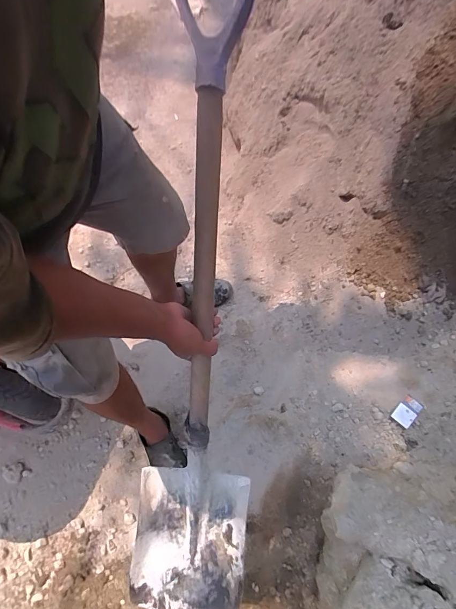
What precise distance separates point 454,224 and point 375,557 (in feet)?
3.049

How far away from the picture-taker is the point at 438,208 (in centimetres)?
102.2

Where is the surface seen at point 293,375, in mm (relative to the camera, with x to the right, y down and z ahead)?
(210, 235, 1047)

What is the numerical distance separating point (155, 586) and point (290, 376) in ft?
2.100

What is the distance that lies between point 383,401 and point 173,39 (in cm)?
167.3

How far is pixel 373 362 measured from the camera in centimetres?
102.9

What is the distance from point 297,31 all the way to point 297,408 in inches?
42.73

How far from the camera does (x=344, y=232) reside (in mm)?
1130

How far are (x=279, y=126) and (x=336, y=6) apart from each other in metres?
0.296

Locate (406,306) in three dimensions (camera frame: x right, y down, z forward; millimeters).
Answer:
(573, 19, 1067)

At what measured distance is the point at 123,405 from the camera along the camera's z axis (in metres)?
0.775

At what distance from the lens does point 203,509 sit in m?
0.674

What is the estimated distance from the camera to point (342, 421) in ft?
3.147

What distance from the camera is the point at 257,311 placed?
1144 mm

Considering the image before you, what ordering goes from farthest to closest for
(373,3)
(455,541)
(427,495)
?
1. (373,3)
2. (427,495)
3. (455,541)

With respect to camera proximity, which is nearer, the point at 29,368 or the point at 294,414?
the point at 29,368

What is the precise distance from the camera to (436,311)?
1.047 metres

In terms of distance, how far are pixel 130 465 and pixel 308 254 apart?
87.0 centimetres

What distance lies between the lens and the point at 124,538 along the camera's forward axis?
2.925 feet

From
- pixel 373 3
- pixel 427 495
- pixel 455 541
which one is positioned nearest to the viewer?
pixel 455 541

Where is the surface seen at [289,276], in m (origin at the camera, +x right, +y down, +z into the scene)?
(0.212, -0.077, 1.160)

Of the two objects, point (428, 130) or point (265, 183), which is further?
point (265, 183)

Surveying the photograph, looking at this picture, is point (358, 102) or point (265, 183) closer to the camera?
point (358, 102)
